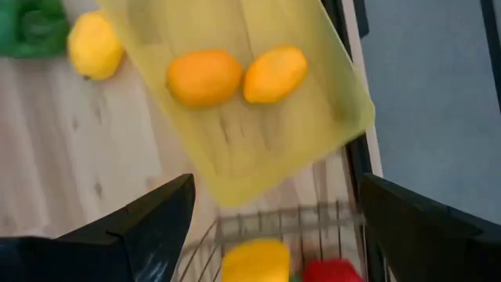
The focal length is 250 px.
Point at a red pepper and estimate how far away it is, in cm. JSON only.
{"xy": [334, 270], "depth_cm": 27.6}
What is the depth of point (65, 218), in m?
0.282
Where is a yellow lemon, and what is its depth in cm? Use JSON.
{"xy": [95, 45], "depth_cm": 24.2}
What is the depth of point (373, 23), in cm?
122.9
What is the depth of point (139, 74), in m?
0.289
